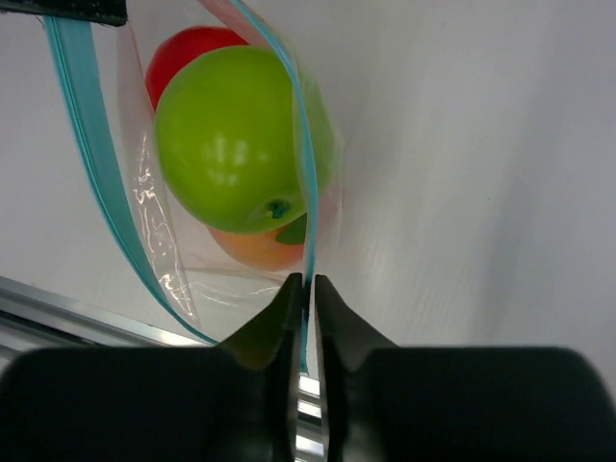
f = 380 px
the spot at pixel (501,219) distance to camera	0.28 m
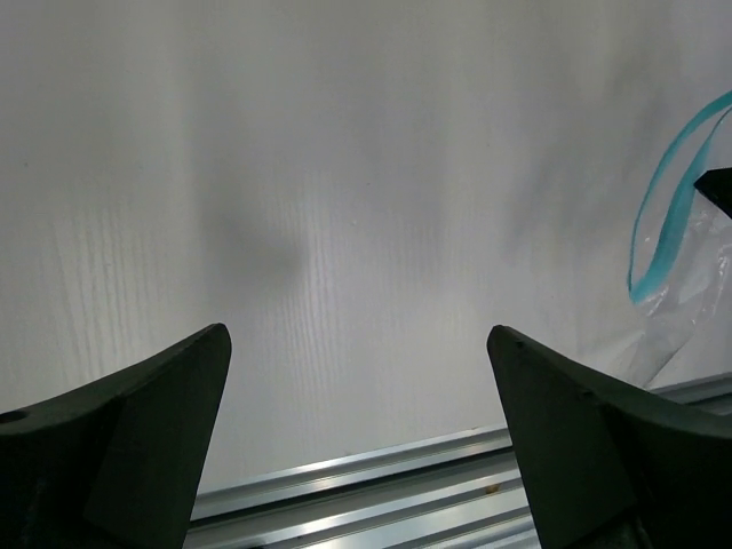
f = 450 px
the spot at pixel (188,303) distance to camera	0.26 m
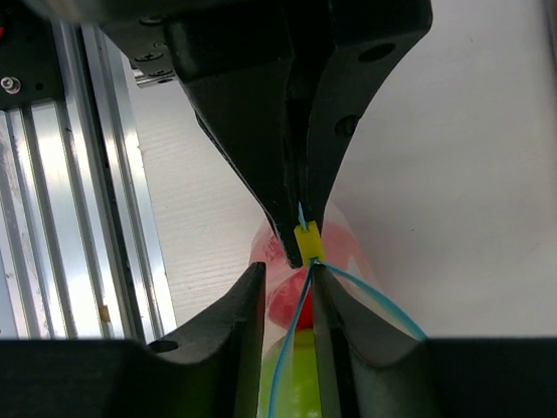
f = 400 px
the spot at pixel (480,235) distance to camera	0.33 m
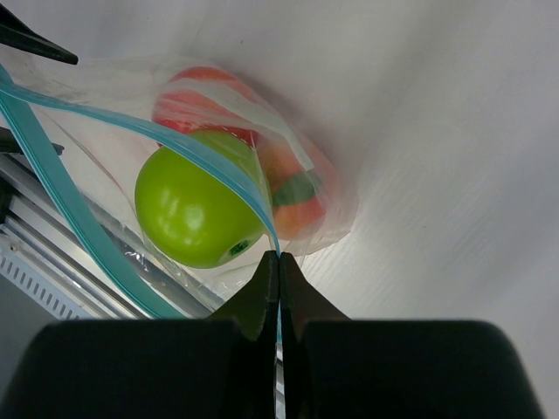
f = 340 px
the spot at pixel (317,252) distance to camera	0.31 m
